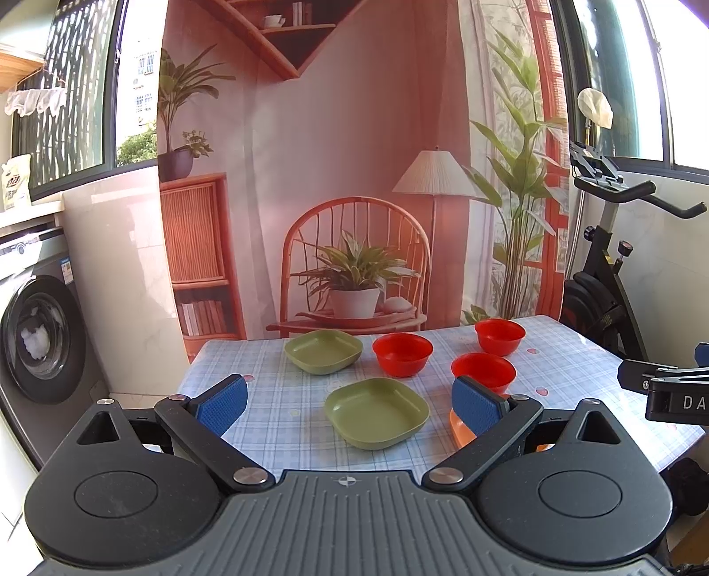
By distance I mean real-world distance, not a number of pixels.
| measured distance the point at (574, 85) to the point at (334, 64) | 50.6 in |
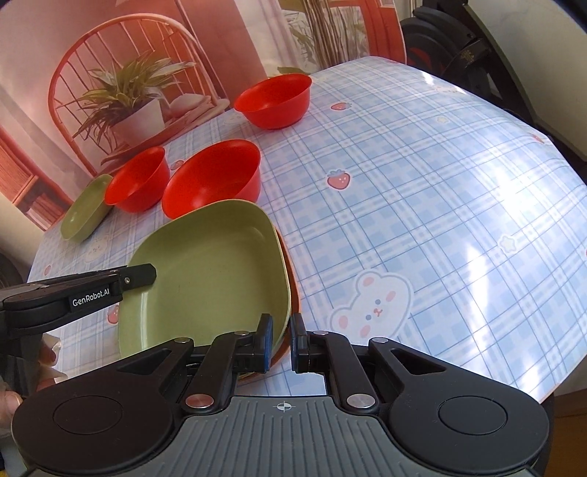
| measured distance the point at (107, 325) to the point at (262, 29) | 25.5 in |
